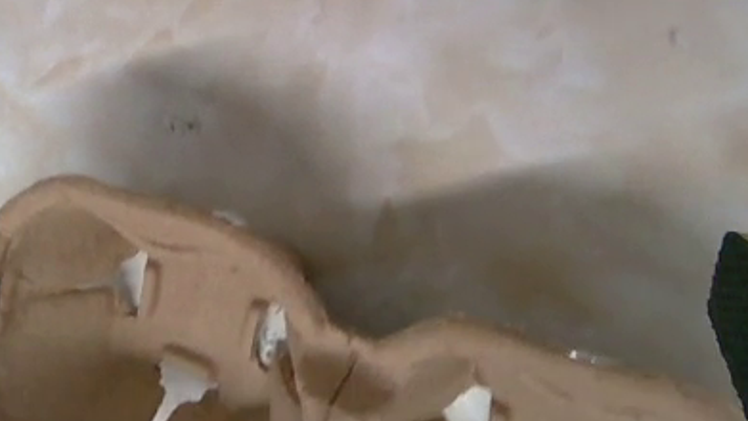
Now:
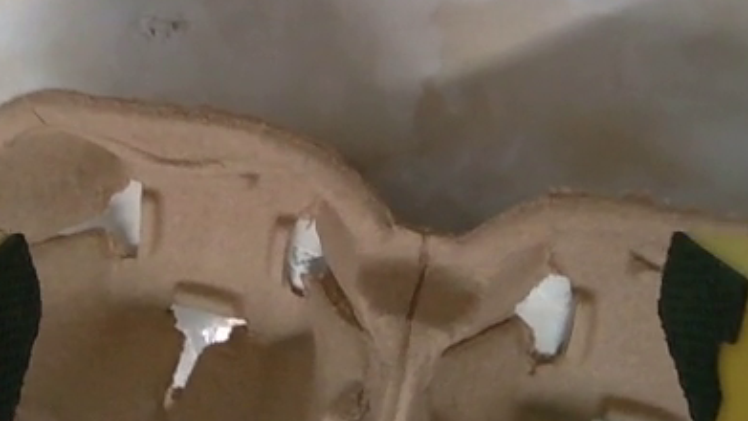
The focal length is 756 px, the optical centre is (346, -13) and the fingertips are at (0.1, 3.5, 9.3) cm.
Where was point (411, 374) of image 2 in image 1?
out of view
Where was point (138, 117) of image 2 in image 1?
[138, 208]
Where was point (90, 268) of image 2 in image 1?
[97, 321]
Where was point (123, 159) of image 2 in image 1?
[126, 237]
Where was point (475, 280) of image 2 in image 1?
[393, 380]
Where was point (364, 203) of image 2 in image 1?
[304, 302]
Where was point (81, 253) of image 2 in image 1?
[91, 307]
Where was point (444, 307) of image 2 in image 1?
[363, 399]
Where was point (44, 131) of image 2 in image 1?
[69, 206]
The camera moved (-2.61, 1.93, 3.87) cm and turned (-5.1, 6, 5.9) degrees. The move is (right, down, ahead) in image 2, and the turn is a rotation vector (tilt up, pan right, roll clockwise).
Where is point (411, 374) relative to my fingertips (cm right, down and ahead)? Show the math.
Same point in image 1: out of view, so can't triangulate
Depth by eye ≈ 15.2 cm
Right of the camera = (x − centre x) × depth / focal length = (411 − 346) × 15.2 / 756 = 1.3 cm
Down from the camera = (y − centre y) × depth / focal length = (374 − (-13)) × 15.2 / 756 = 7.8 cm
From the fingertips = (right, down, depth) − fingertips = (1.3, 7.8, 15.2) − (0.1, 3.5, 9.3) = (1.2, 4.3, 5.9) cm
Between the fingers? no
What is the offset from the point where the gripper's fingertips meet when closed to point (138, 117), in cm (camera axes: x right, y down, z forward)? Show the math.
Same point in image 1: (138, 208)
Lens distortion: small
With the camera's turn undone = (138, 208) rotated by (5.1, -6, -5.9) degrees = (77, 167)
Parallax in x = 77 − 138 = -61 px
Pixels from centre = 77 − 346 = -269 px
Depth = (focal length × move right − pixels from centre × move ahead) / parallax = (756 × (-2.61) − (-269) × 3.87) / (-61) = (-1973.16 − (-1041.03)) / (-61) = -932.13 / (-61) = 15.3 cm
Right of the camera = (x − centre x) × depth / focal length = (138 − 346) × 15.3 / 756 = -4.2 cm
Down from the camera = (y − centre y) × depth / focal length = (117 − (-13)) × 15.3 / 756 = 2.6 cm
From the fingertips = (right, down, depth) − fingertips = (-4.2, 2.6, 15.3) − (0.1, 3.5, 9.3) = (-4.3, -0.9, 6.0) cm
Between the fingers? no
